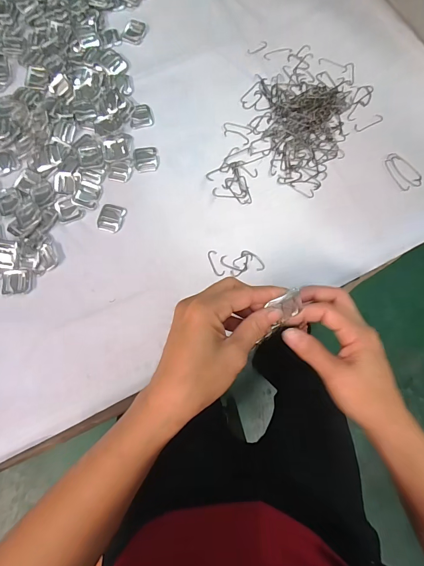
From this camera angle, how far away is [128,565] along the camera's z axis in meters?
0.31

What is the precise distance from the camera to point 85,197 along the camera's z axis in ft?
1.32

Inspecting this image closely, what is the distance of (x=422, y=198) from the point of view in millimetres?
405

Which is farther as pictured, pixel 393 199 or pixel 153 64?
pixel 153 64

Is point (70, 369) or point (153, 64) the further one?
point (153, 64)

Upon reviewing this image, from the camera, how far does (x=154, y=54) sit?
0.46 m

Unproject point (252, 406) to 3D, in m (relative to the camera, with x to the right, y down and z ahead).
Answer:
(0.138, 0.417, 1.071)

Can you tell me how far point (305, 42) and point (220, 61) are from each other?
0.420 feet

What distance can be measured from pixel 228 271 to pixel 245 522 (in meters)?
0.26

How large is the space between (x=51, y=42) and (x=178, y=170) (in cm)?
27.9

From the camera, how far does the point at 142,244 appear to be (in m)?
0.40

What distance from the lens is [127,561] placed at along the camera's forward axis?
0.31 m

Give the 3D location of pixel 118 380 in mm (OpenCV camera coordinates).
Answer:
(-105, 109, 357)

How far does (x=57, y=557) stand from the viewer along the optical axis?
0.22 meters

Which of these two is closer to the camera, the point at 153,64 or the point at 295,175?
the point at 295,175

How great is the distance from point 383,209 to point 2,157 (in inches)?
19.68

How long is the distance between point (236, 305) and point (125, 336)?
185mm

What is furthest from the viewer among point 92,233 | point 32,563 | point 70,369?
point 92,233

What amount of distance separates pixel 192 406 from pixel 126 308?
0.627 feet

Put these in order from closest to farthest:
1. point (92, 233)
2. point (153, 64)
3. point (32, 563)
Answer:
point (32, 563) → point (92, 233) → point (153, 64)

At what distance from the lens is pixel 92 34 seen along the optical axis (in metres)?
0.47

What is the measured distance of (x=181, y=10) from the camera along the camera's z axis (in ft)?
1.58

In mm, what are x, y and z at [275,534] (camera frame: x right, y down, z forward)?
(61, 239, 303)
